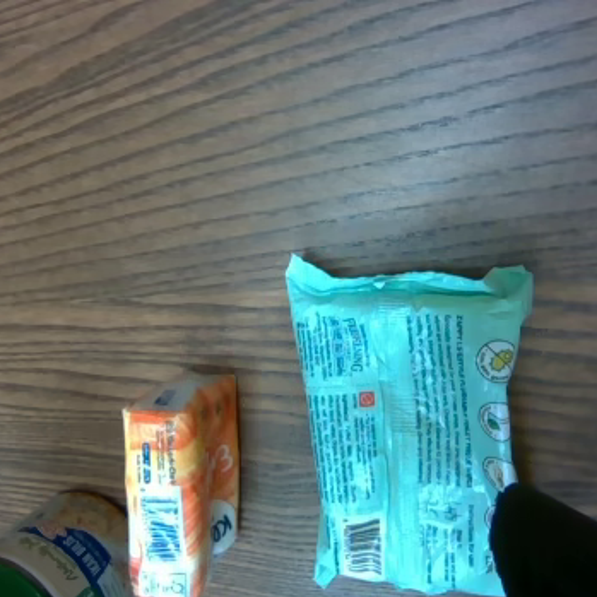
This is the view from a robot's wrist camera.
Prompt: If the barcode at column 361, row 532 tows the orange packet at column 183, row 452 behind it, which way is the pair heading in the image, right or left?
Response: right

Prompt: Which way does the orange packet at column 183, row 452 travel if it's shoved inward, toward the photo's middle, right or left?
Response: right

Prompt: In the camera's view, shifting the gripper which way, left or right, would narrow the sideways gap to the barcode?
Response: right

